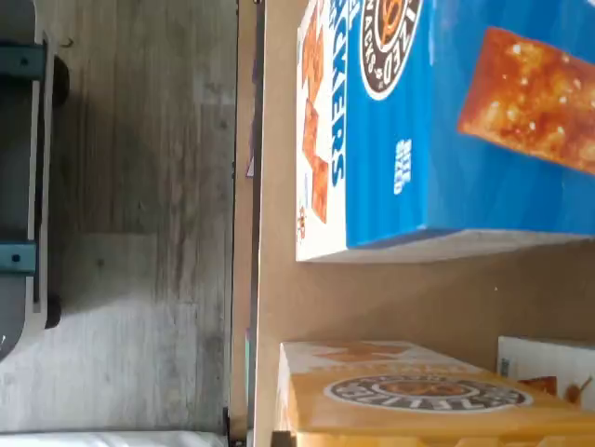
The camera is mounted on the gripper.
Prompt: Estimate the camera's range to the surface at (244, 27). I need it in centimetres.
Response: About 100.6 centimetres.

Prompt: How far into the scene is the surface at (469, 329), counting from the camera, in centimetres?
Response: Estimated at 33.9 centimetres.

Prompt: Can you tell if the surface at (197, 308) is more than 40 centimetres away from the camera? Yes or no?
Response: yes

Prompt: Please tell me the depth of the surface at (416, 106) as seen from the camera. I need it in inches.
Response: 5.2 inches.

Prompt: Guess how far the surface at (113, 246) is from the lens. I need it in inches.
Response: The depth is 39.4 inches.

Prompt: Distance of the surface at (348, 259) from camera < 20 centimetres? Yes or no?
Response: no

